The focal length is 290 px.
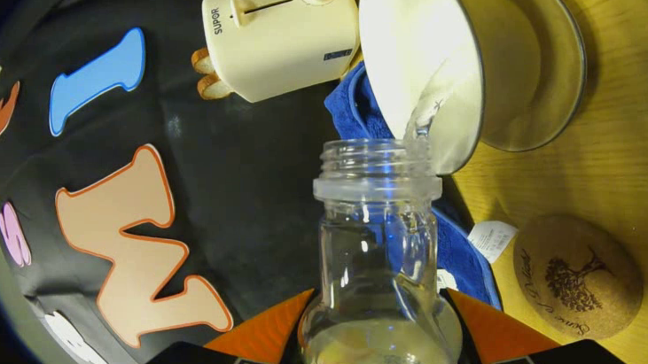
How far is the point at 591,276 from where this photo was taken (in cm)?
8.9

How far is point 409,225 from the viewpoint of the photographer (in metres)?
0.084

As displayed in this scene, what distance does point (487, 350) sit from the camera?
0.067 metres

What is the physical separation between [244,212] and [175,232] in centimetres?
13.0

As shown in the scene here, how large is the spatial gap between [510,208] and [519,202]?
13 mm

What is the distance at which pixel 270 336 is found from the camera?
0.301 ft

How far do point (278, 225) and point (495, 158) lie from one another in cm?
35.0

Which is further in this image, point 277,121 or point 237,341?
point 277,121

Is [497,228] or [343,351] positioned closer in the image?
[343,351]

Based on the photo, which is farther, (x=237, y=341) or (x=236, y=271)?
(x=236, y=271)

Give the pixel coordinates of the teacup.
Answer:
[467,60]

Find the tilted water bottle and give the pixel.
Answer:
(380, 277)

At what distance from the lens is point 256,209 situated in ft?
1.423

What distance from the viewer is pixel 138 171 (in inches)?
16.03

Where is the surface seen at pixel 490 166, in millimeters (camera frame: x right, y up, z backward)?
(111, 12, -166)

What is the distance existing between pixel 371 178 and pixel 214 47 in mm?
246

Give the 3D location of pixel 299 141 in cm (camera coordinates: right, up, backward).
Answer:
(-4.0, 7.1, -43.5)

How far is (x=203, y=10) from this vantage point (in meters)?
0.230

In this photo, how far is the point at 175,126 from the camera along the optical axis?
0.416 meters
